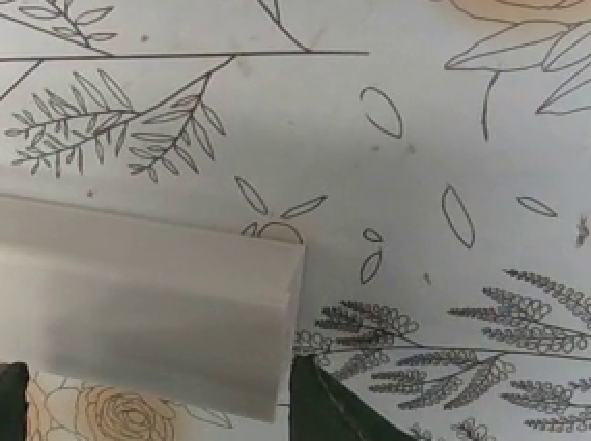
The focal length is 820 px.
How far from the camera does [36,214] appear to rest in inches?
6.56

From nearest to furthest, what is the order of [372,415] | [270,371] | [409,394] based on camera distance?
[372,415]
[270,371]
[409,394]

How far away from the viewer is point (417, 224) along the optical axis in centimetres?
16.2

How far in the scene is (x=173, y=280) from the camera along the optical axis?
0.148m

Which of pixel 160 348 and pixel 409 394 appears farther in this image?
pixel 409 394

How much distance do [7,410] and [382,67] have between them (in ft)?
0.288

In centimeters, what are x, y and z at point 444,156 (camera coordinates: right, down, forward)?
(2.6, -1.1, 15.5)

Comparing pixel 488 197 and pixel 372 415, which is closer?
pixel 372 415

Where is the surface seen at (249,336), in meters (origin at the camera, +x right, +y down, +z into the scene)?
(-0.008, 0.021, 0.148)

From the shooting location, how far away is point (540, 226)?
158 mm

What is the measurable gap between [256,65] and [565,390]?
0.089m

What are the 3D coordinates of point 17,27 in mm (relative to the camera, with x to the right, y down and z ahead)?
(-55, -39, 160)

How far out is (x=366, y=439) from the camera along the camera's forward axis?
0.106 m

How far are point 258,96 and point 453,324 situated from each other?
6.0 centimetres

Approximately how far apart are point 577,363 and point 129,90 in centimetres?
10.3

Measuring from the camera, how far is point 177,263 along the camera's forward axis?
0.152 metres

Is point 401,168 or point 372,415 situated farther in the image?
point 401,168

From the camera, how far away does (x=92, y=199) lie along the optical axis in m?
0.172

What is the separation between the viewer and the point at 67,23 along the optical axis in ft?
0.516

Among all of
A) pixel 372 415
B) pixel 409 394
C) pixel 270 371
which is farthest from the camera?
pixel 409 394

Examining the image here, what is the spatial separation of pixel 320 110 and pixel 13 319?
7.3 cm

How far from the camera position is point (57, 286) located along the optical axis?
6.00 inches
